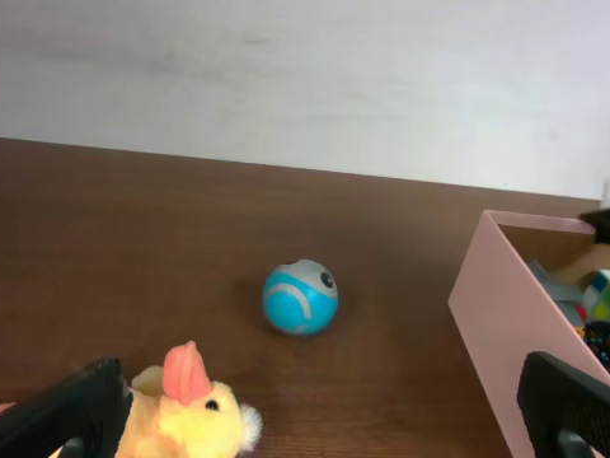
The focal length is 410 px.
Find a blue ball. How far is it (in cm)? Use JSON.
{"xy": [299, 298], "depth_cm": 29.7}
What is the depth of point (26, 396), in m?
0.256
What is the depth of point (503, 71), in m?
0.570
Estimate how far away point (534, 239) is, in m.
0.363
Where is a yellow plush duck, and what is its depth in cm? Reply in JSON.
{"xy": [189, 421], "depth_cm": 20.7}
